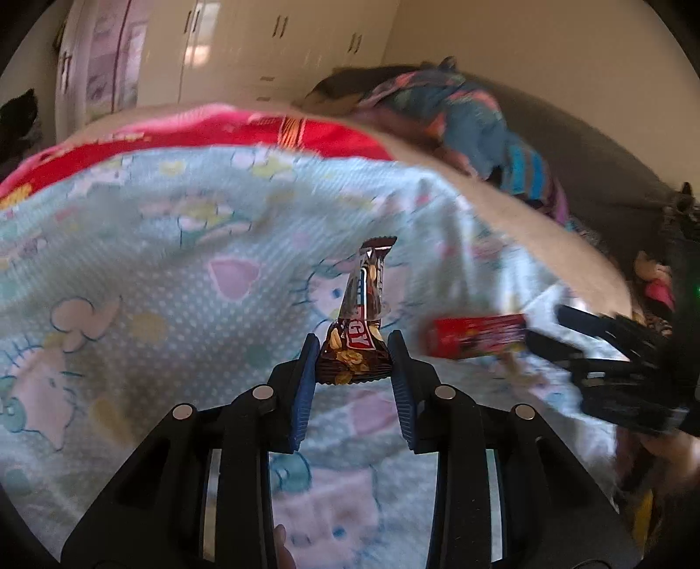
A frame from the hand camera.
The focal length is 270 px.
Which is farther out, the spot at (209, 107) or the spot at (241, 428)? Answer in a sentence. I think the spot at (209, 107).
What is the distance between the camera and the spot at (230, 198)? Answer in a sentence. It's 24.8 cm away.
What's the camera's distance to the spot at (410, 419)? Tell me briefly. About 7.2 cm from the camera.
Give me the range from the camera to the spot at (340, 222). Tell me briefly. Roughly 27.0 cm.
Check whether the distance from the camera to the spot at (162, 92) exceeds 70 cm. Yes
